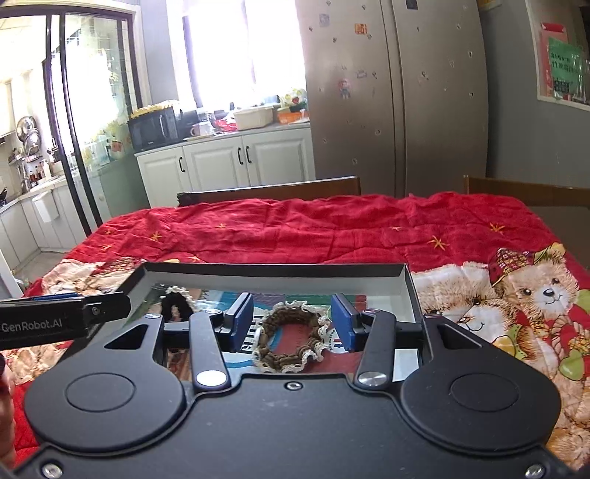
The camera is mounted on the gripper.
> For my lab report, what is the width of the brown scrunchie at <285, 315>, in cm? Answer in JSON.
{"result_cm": 5.2}
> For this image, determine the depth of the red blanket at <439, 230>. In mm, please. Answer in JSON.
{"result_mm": 366}
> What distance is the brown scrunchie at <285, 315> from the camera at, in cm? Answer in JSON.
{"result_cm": 24.6}
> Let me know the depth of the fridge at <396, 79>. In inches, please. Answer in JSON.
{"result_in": 40.9}
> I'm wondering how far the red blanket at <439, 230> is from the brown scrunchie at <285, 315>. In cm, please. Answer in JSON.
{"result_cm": 26.5}
